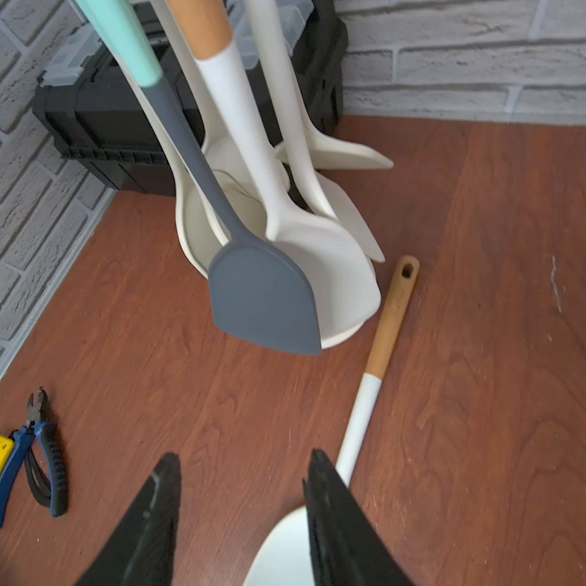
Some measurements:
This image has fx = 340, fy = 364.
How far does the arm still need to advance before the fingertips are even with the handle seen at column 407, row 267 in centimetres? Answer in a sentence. It's 26.6 centimetres.
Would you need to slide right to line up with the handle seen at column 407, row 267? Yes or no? yes
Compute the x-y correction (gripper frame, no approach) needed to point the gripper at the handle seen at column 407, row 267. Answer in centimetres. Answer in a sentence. Go 17.1 centimetres right and 6.2 centimetres down.
